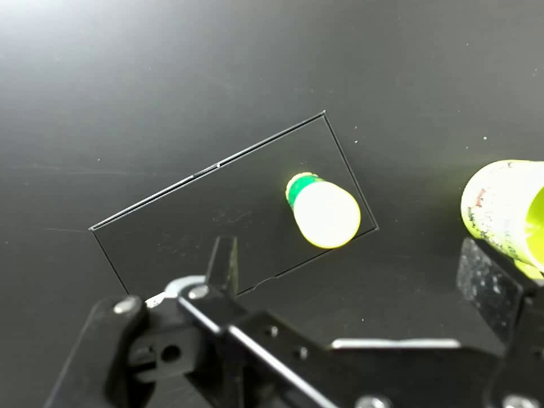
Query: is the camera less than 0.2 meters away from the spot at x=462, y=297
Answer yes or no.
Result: no
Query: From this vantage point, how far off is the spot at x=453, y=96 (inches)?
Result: 15.1 inches
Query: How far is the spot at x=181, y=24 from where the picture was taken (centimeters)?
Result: 36.9 centimeters
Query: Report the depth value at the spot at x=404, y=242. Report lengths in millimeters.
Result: 405 millimeters
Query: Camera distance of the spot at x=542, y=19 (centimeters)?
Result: 37.6 centimeters
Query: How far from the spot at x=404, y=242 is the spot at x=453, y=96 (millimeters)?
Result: 144 millimeters
